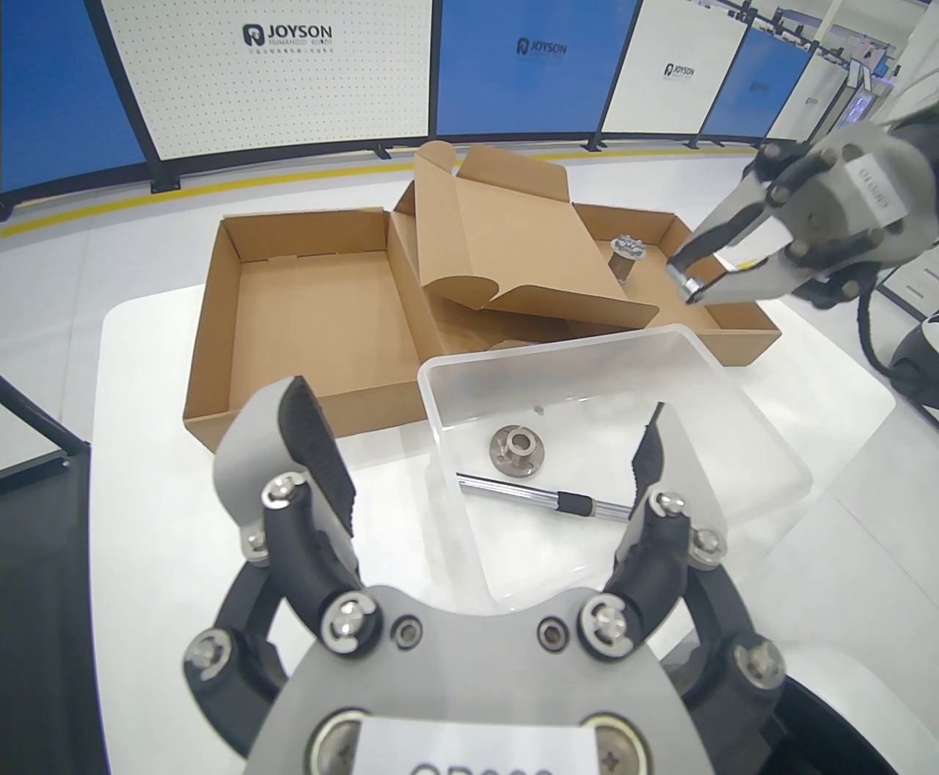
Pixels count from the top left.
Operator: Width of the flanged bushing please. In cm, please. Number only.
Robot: 5.6
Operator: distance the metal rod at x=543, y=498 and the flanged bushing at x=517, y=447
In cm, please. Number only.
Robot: 5.6
